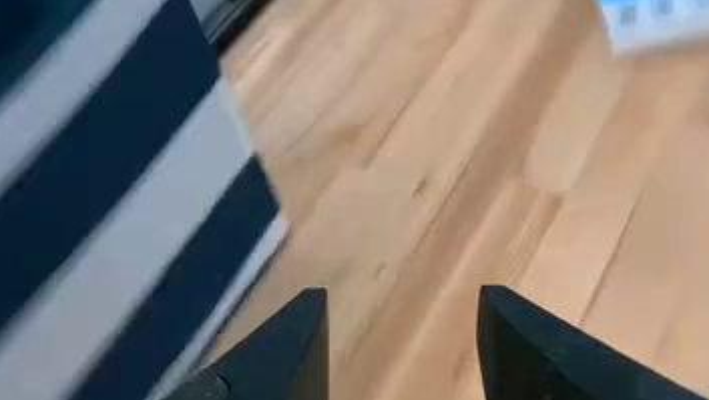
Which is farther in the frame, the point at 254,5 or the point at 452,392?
the point at 254,5

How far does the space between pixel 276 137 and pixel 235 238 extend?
161 millimetres

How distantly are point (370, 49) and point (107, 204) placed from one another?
1.146 feet

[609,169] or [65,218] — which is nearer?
[65,218]

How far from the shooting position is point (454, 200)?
18.84 inches

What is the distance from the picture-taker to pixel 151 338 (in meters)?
0.41

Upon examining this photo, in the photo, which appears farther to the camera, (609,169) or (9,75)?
(609,169)

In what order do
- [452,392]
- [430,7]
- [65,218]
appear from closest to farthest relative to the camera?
[65,218], [452,392], [430,7]

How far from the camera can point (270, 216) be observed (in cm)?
47.5

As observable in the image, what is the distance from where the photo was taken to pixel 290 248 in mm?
502

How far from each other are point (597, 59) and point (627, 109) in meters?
0.06

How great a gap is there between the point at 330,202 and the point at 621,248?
0.715ft

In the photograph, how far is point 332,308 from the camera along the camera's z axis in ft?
1.50

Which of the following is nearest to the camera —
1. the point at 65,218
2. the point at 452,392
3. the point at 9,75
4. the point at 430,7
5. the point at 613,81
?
the point at 9,75

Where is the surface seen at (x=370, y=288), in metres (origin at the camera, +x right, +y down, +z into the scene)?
(0.011, 0.062, 0.456)

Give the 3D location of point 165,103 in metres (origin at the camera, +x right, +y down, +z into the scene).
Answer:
(-0.102, -0.052, 0.350)

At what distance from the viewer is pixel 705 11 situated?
472mm

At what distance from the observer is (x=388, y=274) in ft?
1.50

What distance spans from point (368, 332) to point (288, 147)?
0.663 ft

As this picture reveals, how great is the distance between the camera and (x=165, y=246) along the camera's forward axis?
388mm

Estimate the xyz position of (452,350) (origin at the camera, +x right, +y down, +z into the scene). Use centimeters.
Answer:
(6.2, 9.5, 41.0)

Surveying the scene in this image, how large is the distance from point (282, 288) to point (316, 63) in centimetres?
24.8

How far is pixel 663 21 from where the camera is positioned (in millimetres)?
482
